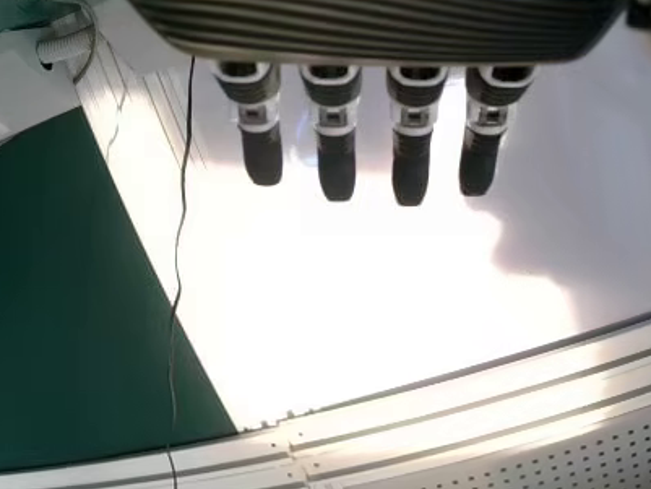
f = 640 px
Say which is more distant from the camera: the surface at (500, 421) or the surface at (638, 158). The surface at (500, 421).
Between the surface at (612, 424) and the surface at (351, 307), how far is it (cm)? Roughly 37.3 cm.
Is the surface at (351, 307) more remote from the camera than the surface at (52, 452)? Nope.
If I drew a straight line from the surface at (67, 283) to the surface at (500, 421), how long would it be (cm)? Roughly 54.0 cm.
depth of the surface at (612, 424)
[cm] Roughly 73.8 cm.
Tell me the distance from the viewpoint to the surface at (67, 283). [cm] Roughly 72.6 cm.
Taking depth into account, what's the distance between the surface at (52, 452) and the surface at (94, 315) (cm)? Roughly 26.0 cm.
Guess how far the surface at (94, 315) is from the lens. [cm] Roughly 73.9 cm.
